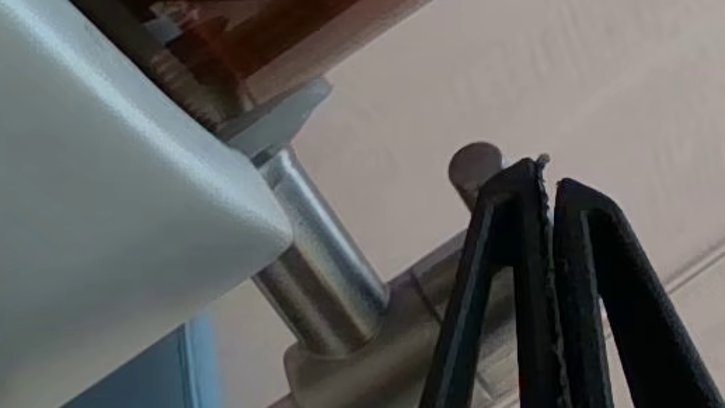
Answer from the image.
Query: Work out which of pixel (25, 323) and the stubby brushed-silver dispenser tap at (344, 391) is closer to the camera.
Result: Pixel (25, 323).
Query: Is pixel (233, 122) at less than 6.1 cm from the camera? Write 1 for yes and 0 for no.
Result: 0
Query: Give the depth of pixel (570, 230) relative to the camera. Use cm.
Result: Around 11.1 cm.
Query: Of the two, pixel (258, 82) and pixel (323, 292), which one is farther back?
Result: Pixel (323, 292).
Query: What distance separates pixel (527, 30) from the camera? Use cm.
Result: Around 92.4 cm.
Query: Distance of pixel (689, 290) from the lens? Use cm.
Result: Around 93.3 cm.
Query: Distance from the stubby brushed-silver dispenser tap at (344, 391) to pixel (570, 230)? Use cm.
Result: Around 5.7 cm.
